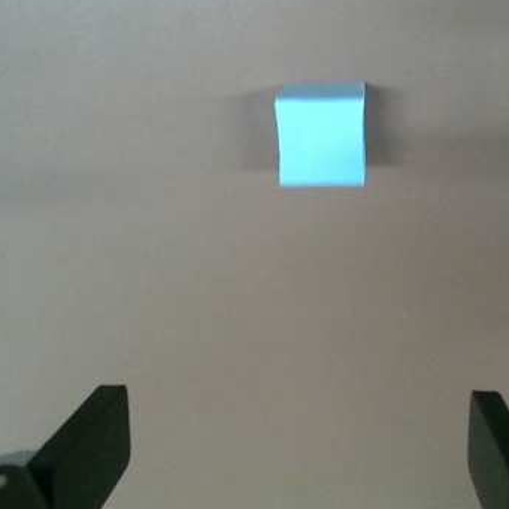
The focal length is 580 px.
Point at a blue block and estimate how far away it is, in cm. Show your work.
Pixel: (320, 117)
Opposite edges: (278, 134), (363, 134)
Apparent size = 363 - 278 = 85 px
True size: about 5.8 cm
Depth = focal length * true size / apparent size = 580 * 5.8 / 85 = 39.6 cm
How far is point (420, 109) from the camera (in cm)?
44.1
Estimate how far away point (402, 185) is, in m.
0.463
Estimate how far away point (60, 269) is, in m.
0.503
